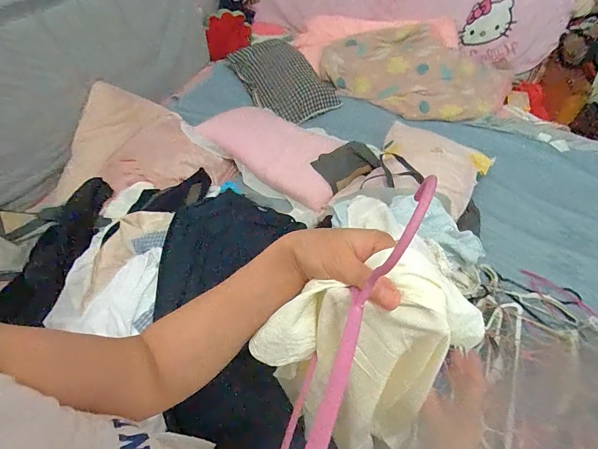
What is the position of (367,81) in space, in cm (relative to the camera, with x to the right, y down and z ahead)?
(37.0, -76.8, 177.0)

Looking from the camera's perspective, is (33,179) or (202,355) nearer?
(202,355)

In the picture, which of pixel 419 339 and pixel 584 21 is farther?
pixel 584 21

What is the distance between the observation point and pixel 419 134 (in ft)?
4.553

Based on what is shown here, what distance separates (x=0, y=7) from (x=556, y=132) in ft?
7.158

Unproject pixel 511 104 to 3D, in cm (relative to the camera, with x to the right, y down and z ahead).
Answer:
(105.8, -59.4, 162.8)

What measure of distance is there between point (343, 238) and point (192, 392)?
242mm

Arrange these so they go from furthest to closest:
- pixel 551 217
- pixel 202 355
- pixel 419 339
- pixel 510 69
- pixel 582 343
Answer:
pixel 510 69 > pixel 551 217 > pixel 582 343 > pixel 202 355 > pixel 419 339

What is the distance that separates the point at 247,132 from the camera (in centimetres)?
145.7

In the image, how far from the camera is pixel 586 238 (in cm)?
111.7

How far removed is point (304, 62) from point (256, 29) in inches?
29.99

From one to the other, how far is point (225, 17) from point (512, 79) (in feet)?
5.618

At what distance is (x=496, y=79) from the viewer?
1799 millimetres

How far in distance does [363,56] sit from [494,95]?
0.708 meters

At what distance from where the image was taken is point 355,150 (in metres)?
1.286

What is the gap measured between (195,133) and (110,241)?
68.0 cm

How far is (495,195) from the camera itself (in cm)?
126.2

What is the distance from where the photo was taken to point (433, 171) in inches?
50.18

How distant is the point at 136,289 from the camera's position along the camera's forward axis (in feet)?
2.474

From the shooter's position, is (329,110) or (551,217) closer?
(551,217)

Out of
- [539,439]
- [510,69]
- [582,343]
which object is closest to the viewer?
[539,439]

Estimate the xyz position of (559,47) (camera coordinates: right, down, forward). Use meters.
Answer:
(1.381, -0.935, 1.733)

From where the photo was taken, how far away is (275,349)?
32.2 cm
